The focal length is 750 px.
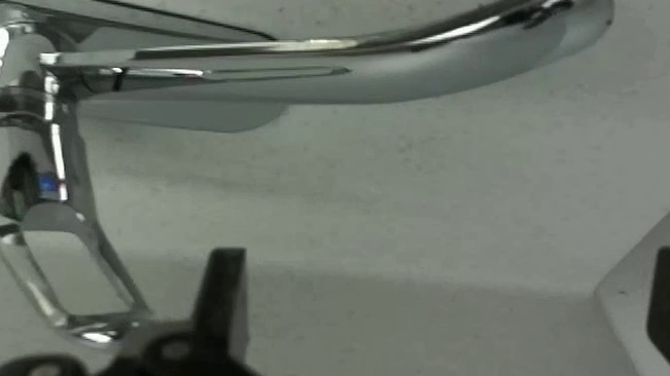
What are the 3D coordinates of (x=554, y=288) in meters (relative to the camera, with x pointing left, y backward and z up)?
(-0.166, -0.586, -0.076)

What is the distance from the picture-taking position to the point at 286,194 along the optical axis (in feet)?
1.479

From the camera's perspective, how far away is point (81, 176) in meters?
0.282

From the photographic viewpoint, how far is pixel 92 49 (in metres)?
0.337

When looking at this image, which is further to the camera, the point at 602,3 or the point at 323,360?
the point at 323,360

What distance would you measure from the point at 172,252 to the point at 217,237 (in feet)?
0.098

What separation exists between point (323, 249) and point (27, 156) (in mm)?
251

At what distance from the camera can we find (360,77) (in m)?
0.243

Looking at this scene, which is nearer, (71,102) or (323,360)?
(71,102)

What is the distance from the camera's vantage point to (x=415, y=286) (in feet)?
1.758

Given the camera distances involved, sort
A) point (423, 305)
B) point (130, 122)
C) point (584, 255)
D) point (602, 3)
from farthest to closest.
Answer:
point (584, 255), point (423, 305), point (130, 122), point (602, 3)

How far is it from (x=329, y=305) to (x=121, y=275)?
254 millimetres

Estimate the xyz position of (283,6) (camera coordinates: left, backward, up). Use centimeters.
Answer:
(2.5, -35.9, 8.7)

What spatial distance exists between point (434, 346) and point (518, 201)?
0.110 m

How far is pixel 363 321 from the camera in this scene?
49.5 centimetres

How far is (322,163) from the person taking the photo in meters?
0.439

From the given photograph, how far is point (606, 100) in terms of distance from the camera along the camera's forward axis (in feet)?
1.488
